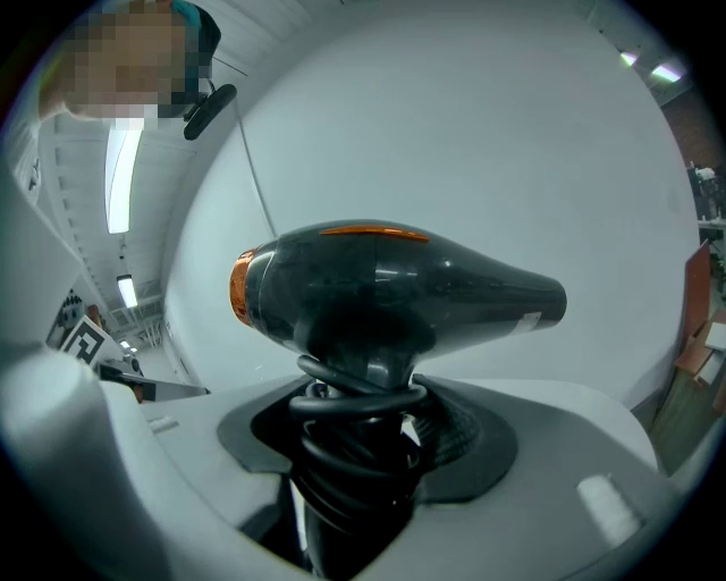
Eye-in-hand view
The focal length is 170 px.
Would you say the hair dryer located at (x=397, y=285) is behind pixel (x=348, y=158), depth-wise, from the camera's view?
No

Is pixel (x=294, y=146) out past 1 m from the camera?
No

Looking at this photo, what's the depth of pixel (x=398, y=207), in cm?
Looks like 43 cm.

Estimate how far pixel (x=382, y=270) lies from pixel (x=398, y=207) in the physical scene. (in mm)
That's roughly 429 mm.

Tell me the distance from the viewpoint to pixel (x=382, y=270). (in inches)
About 3 in.

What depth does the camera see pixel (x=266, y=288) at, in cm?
It's 8 cm away.

